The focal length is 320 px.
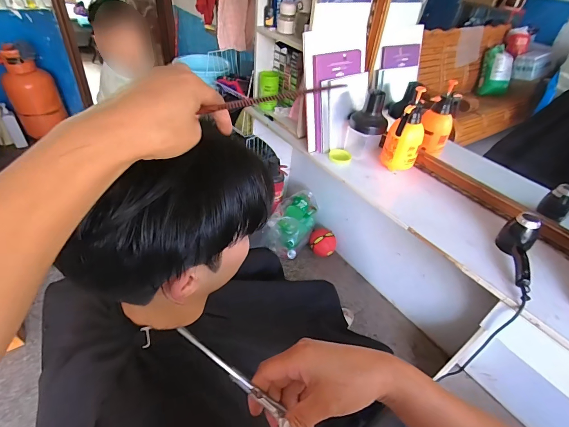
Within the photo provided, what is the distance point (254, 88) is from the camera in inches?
62.24

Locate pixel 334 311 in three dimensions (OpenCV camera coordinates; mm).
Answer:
(175, 338, 1116)

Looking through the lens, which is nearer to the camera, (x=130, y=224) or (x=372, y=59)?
(x=130, y=224)

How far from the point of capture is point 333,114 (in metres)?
1.305

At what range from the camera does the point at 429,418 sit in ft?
0.906

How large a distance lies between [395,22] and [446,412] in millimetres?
1533

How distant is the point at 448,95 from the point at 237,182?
117.6cm

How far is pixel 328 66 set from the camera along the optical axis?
1.222 meters

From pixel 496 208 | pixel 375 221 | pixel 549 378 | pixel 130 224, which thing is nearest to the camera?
pixel 130 224

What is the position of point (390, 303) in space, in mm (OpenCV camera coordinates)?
(543, 459, 1650)

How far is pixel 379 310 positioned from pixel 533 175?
0.894m

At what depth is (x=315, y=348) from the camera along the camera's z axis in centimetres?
28.5

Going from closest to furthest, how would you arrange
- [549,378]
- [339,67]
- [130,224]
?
[130,224]
[549,378]
[339,67]

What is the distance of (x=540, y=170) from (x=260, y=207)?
1.458 m

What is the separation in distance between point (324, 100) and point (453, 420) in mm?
1158

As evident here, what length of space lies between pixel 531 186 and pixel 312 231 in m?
1.049

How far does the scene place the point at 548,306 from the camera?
0.807 meters

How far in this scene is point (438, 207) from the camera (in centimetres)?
114.0

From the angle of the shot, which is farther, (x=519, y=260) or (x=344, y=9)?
(x=344, y=9)

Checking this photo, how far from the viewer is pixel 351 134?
131.1 cm

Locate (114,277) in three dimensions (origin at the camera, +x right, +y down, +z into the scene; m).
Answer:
(-0.152, 0.057, 0.289)

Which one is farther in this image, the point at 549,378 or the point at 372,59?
the point at 372,59

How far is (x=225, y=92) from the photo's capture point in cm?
174.0
